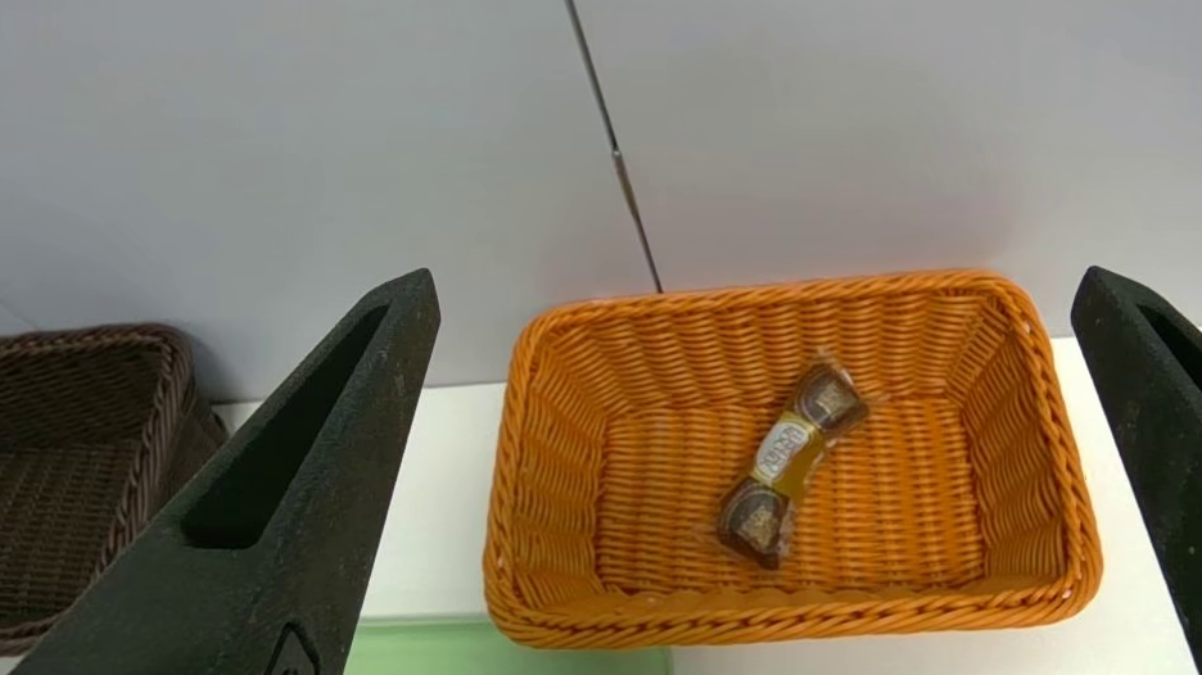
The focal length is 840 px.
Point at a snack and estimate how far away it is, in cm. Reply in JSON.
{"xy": [825, 411], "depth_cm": 47.2}
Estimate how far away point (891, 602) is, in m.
0.379
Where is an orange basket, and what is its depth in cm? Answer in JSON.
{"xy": [945, 526], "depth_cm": 47.0}
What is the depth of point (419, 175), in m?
0.418
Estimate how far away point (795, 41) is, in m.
0.355
